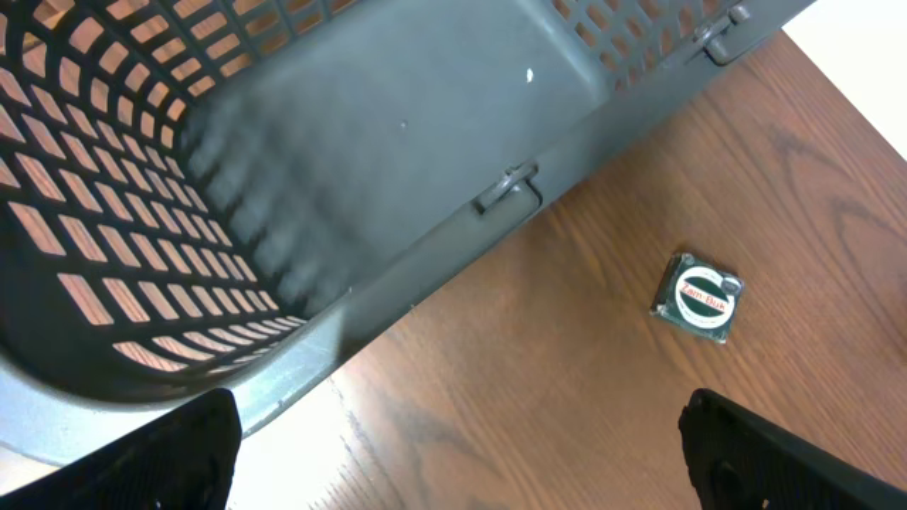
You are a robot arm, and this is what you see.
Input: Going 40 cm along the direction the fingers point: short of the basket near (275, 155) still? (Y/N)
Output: N
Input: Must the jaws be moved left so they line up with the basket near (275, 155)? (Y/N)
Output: Y
